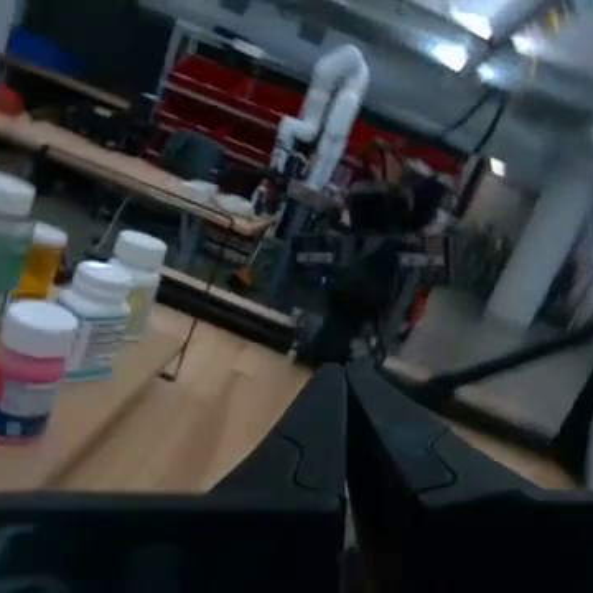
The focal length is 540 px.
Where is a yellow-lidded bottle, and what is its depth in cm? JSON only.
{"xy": [50, 236], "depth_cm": 48.2}
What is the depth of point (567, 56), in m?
4.128
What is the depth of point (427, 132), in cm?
450.2
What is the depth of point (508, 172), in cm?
451.3
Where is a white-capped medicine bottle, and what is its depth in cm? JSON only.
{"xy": [93, 297], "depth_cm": 38.5}
